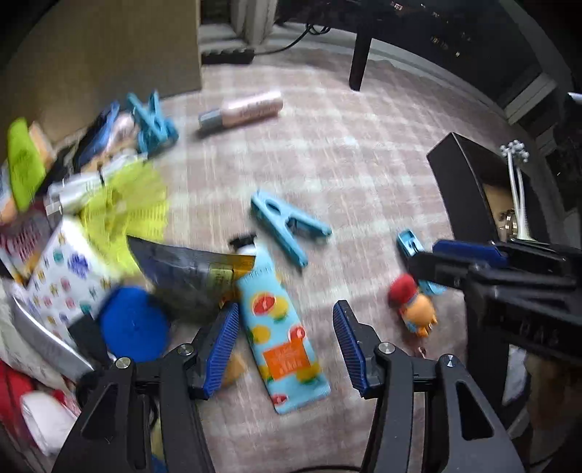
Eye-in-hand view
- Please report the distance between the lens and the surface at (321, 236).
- 0.152m
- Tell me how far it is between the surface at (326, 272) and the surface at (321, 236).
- 0.025m
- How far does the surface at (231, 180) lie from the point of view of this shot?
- 0.154m
